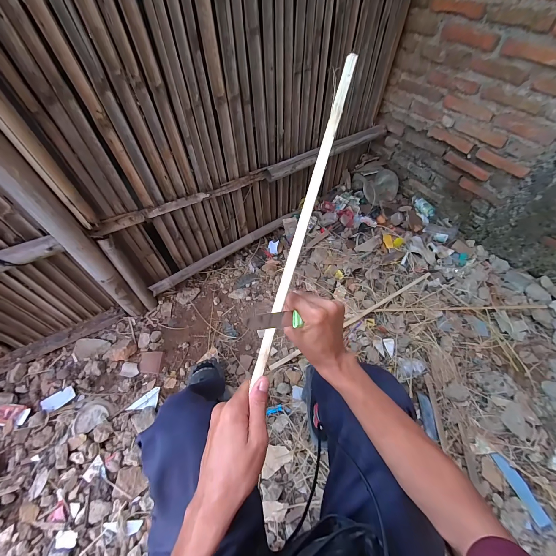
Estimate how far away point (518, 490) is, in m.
0.782
